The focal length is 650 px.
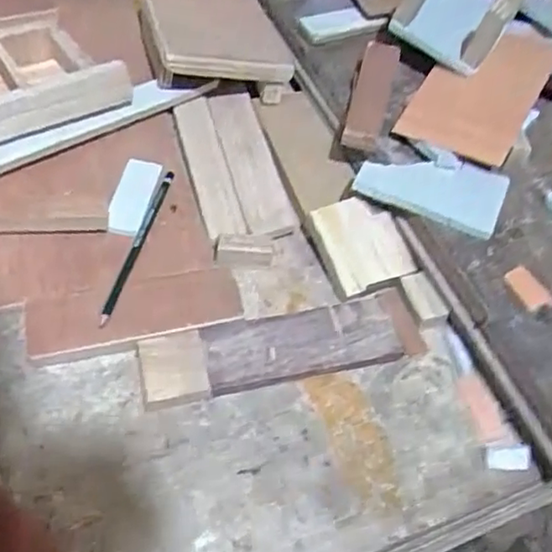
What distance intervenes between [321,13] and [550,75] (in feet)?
0.746

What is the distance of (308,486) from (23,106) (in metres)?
0.382

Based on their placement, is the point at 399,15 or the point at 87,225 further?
the point at 399,15

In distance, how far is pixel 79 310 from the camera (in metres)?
0.489

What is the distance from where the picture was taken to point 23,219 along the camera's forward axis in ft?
1.675

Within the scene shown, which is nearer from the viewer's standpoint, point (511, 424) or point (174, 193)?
point (511, 424)

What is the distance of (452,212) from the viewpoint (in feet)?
1.695

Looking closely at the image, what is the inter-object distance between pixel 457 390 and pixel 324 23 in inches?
14.88

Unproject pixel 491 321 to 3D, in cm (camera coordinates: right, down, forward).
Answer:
(15.6, 3.3, 47.1)

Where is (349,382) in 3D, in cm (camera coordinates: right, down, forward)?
(5.5, 8.0, 48.9)

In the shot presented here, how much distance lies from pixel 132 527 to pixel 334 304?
218 mm

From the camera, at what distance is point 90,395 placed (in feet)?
1.513

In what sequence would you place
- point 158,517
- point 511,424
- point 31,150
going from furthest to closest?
point 31,150, point 511,424, point 158,517

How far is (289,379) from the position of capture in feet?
1.582

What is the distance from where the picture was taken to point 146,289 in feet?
1.654

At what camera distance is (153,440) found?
452 mm

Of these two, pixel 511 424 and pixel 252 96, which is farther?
pixel 252 96

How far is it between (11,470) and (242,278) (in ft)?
0.722

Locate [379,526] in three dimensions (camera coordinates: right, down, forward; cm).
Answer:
(6.9, 16.6, 43.1)

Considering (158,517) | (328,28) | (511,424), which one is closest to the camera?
(158,517)

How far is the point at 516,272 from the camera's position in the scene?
19.44 inches

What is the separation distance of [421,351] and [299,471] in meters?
0.136

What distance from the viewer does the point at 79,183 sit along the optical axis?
57.4cm
